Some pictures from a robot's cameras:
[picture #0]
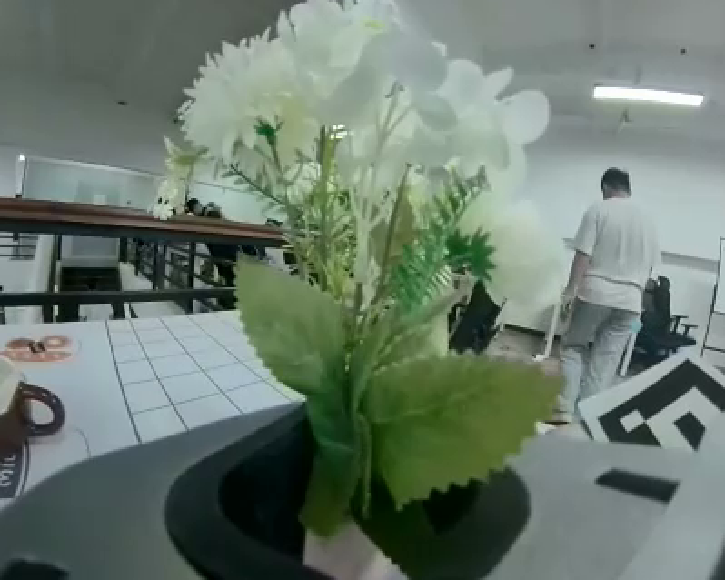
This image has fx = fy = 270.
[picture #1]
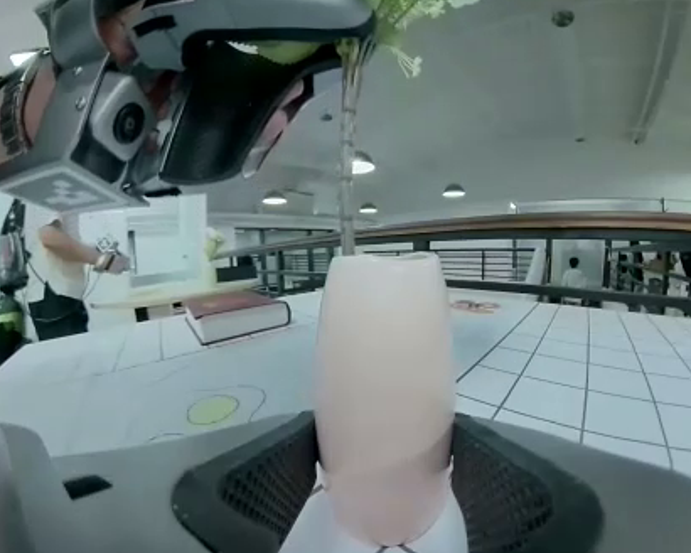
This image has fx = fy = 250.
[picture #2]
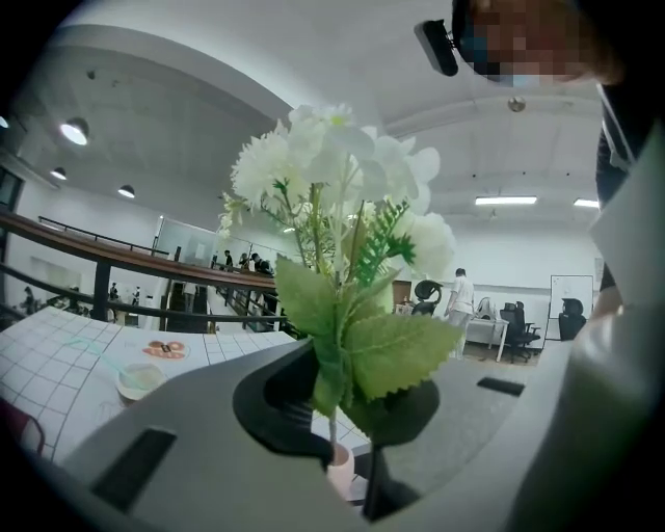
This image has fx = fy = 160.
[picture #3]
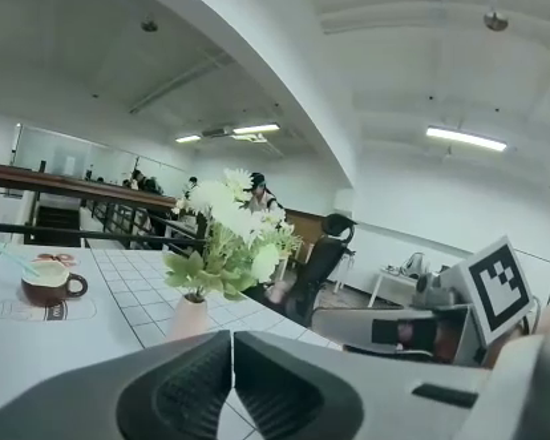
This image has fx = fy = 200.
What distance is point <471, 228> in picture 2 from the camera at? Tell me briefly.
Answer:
314.2 cm or so.
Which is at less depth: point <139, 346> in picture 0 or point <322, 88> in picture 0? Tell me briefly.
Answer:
Should be point <322, 88> in picture 0.
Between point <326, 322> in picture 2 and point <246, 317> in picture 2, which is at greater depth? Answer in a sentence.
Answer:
I'd go with point <246, 317> in picture 2.
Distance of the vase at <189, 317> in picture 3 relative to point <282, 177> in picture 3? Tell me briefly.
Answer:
Approximately 496.1 cm.
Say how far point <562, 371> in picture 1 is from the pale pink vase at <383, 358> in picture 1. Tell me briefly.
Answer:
Estimated: 25.3 cm.
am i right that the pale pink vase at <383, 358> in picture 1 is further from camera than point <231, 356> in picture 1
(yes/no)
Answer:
No
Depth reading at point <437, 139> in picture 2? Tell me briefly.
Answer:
Depth: 183.3 cm.
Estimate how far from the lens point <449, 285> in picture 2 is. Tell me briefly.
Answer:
325.8 cm or so.
